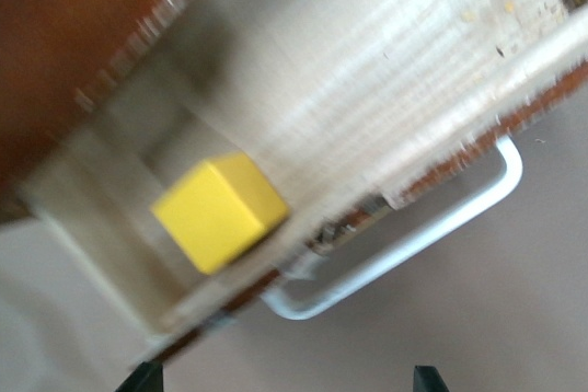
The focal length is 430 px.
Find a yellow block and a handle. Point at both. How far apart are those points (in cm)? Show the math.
Yellow block: pixel (222, 205), depth ≈ 22.9 cm
Handle: pixel (419, 240), depth ≈ 23.7 cm
Offset across the image ≈ 11.0 cm
Depth offset = 23.7 - 22.9 = 0.8 cm
Total distance = √(offset across the image² + depth offset²) = √(11.0² + 0.8²) = 11.0 cm
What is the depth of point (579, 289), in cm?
35.9
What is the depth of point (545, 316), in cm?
37.1
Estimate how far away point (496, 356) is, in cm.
39.0
